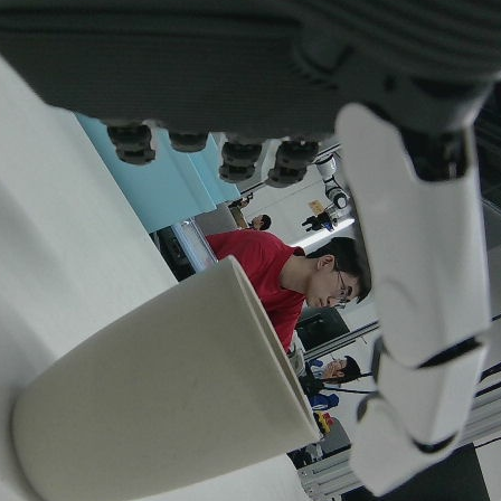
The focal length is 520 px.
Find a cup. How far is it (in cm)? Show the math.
Pixel: (164, 400)
Edge pixels: (111, 323), (189, 485)
Span in the image = √((189 - 111)² + (485 - 323)²) = 180 px
Real span ≈ 6.6 cm
Distance = focal length · real span / span in the image = 520 · 6.6 / 180 = 19.1 cm
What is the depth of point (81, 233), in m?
0.391
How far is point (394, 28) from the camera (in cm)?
6.1
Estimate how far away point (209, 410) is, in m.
0.169
